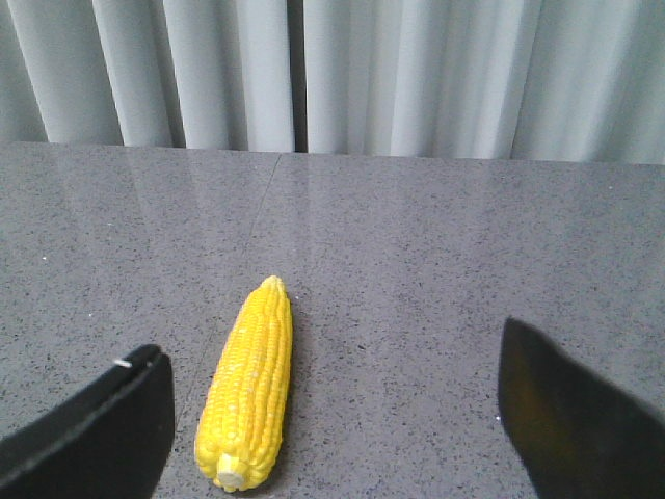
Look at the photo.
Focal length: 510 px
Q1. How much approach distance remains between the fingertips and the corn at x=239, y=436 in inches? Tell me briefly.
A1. 5.3 in.

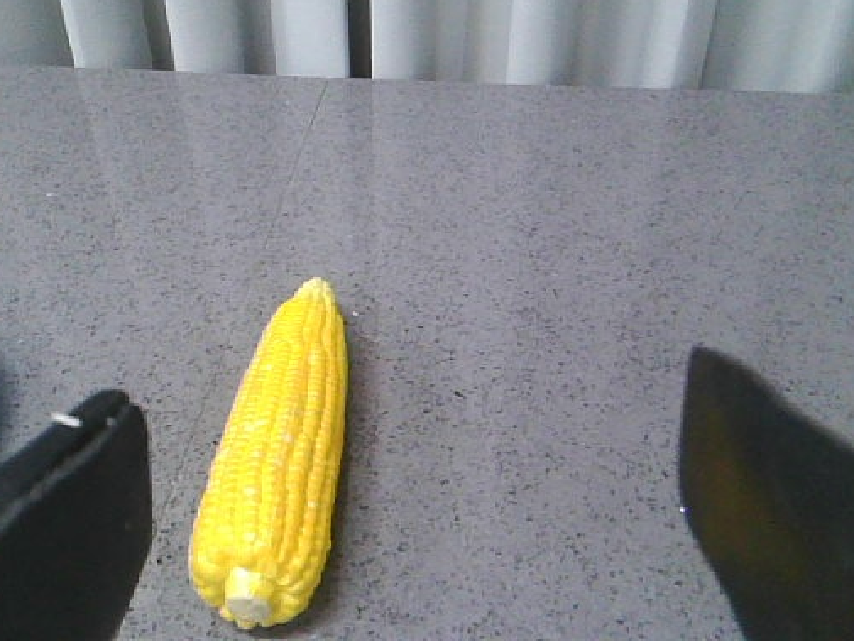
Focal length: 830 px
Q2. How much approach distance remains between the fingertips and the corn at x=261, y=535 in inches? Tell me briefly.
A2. 5.4 in.

